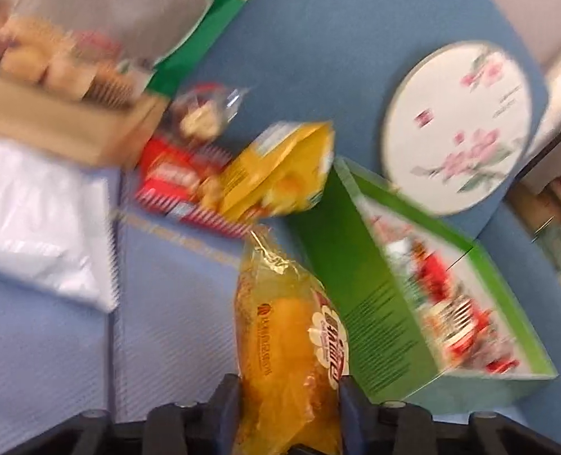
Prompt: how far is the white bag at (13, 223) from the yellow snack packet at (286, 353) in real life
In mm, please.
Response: Approximately 118 mm.

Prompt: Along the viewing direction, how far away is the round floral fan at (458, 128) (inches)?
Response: 16 in or so.

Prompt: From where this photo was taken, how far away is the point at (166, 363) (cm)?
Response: 18 cm.

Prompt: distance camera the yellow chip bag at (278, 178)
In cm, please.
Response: 26 cm from the camera.

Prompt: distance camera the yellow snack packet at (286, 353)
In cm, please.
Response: It's about 14 cm away.

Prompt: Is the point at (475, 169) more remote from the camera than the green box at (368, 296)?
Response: yes

